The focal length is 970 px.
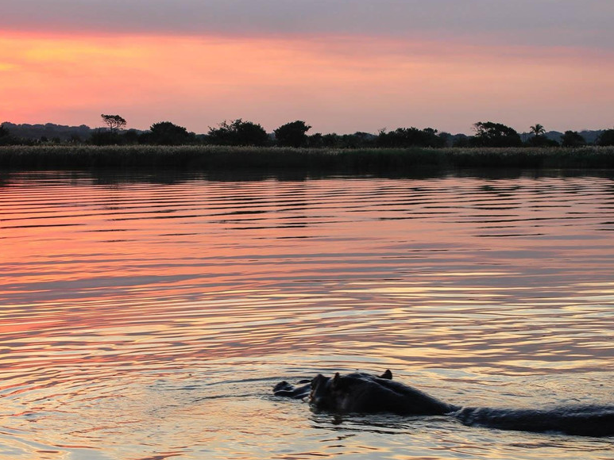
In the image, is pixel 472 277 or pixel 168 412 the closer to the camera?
pixel 168 412

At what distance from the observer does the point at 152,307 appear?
513 inches

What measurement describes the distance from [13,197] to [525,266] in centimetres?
2590

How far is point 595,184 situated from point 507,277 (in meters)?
35.0

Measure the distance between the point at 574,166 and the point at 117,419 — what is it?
7031cm

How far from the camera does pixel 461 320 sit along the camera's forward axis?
11930mm

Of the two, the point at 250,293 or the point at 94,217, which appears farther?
the point at 94,217

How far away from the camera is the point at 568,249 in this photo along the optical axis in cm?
1972

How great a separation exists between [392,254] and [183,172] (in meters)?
50.3

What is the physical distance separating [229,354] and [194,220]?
1724 cm

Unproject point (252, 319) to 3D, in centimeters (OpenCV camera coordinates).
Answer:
(-67, 111, 1210)

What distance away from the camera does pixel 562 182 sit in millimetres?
51960

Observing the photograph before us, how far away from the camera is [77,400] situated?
8262 millimetres

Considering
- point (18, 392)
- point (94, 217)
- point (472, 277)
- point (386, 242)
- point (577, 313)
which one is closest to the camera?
point (18, 392)

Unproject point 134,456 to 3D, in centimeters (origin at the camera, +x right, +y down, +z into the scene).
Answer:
(-121, 159, 679)

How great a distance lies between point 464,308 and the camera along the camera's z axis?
1275 centimetres

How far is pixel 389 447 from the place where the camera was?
6.96 metres

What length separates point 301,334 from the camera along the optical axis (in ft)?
36.8

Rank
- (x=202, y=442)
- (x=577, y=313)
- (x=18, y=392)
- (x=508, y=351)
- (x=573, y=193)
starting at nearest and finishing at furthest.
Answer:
(x=202, y=442)
(x=18, y=392)
(x=508, y=351)
(x=577, y=313)
(x=573, y=193)

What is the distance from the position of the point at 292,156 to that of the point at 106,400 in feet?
228

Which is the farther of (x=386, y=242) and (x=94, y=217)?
(x=94, y=217)

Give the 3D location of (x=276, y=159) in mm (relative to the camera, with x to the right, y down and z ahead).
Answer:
(-2421, -5627, 77811)

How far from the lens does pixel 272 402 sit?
8268mm
